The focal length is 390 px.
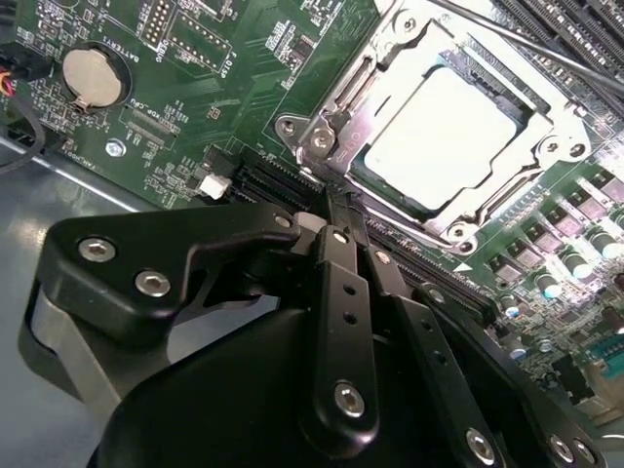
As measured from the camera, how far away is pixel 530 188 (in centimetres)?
15.4

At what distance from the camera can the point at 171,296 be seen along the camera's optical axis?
70 millimetres

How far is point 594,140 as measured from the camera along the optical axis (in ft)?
0.465

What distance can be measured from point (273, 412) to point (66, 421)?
0.239 meters

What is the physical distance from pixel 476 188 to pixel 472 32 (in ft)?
0.181

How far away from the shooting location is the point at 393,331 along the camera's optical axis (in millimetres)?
95

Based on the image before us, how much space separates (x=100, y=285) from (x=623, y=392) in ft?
0.791

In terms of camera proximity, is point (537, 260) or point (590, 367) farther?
point (590, 367)

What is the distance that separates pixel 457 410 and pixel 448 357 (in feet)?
0.056

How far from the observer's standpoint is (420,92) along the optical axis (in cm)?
12.8

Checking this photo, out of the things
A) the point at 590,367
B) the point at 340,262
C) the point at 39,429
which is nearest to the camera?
the point at 340,262

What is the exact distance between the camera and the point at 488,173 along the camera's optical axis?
145 millimetres

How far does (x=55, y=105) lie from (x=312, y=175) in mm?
101

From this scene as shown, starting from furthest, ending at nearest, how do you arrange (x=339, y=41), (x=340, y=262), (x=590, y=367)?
(x=590, y=367) → (x=339, y=41) → (x=340, y=262)

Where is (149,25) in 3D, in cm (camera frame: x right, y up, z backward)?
(-5.4, 6.9, -12.8)

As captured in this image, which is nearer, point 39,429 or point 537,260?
point 537,260

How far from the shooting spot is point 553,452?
75 millimetres

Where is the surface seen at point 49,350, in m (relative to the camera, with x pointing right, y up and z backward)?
(-0.051, -0.023, -0.075)

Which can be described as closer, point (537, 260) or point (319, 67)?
point (319, 67)

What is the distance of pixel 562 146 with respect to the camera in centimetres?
13.8

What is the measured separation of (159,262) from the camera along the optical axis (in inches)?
2.95

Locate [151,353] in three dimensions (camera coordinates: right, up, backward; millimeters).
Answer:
(-29, -22, -70)
